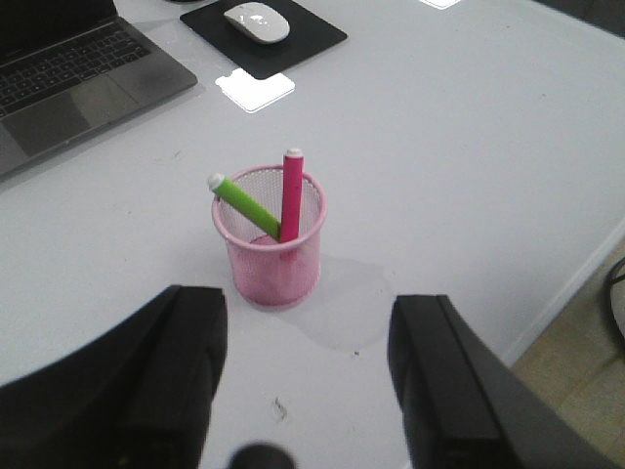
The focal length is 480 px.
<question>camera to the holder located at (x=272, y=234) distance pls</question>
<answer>Roughly 40.5 centimeters.</answer>
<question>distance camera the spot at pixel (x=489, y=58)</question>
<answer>The spot at pixel (x=489, y=58) sits about 66.0 centimeters away.</answer>
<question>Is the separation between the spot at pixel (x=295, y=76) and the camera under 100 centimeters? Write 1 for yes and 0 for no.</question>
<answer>1</answer>
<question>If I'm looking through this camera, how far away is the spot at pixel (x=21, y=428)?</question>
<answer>It's about 6.3 centimeters away.</answer>
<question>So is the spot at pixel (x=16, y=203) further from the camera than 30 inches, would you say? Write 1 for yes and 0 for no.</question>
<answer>0</answer>
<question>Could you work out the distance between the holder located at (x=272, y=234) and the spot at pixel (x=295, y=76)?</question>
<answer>That's roughly 30.4 centimeters.</answer>
